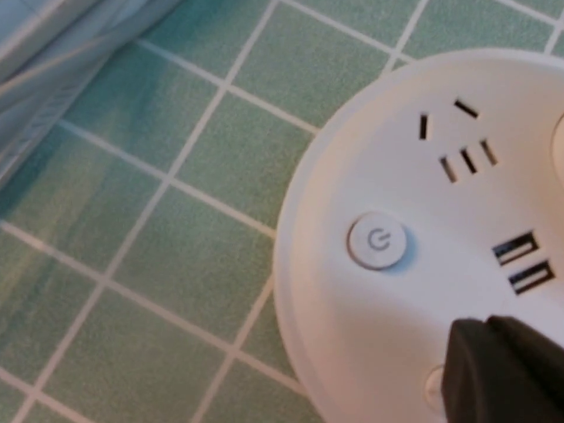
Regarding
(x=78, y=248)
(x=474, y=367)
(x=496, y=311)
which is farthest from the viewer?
(x=78, y=248)

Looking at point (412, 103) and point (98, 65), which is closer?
point (412, 103)

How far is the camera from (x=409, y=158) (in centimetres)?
14.9

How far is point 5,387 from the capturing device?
165mm

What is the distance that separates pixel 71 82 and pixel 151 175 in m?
0.042

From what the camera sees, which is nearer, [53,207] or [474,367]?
[474,367]

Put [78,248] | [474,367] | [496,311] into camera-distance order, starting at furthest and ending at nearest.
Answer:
[78,248] → [496,311] → [474,367]

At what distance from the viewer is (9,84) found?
15.4cm

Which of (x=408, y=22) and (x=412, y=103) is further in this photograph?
(x=408, y=22)

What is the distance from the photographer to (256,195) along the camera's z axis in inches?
7.06

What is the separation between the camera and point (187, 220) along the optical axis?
177 mm

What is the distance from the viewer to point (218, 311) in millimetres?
170

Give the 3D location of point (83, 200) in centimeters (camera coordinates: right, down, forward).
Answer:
(-6.6, -0.4, 17.9)

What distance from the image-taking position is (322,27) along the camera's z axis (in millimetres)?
194

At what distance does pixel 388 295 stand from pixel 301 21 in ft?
0.355

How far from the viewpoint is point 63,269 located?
0.569 ft

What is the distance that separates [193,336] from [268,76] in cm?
9.3

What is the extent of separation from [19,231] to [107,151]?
0.125 ft

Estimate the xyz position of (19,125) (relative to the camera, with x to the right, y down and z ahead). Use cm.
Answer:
(-8.6, -2.8, 17.7)

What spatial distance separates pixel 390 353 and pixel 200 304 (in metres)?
0.064

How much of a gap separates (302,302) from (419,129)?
59 millimetres

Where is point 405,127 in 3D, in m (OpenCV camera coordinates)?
(0.035, -0.024, 0.152)

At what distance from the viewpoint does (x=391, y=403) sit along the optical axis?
13.5 centimetres
